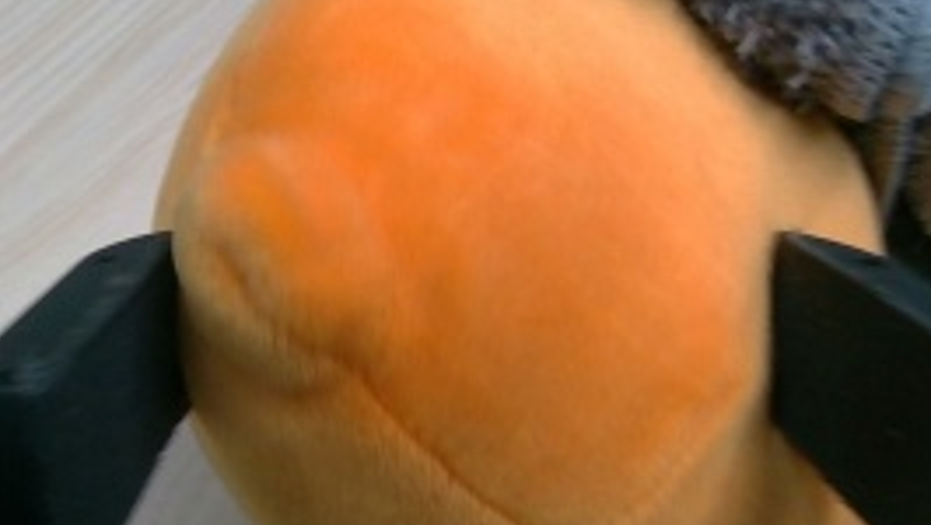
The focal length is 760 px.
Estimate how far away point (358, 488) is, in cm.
8.1
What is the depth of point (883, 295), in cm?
7.5
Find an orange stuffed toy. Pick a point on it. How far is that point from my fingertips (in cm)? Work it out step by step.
Where the fingertips would meet: pixel (470, 274), depth ≈ 11.4 cm
Orange stuffed toy: pixel (491, 183), depth ≈ 8.0 cm
Forward = object depth - fingertip depth = 8.0 - 11.4 = -3.4 cm
Right of the fingertips ≈ -0.1 cm
Down from the fingertips ≈ -1.2 cm
Distance = sqrt(forward^2 + right^2 + down^2) = sqrt((-3.4)^2 + (-0.1)^2 + (-1.2)^2) = 3.6 cm
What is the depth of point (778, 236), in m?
0.090
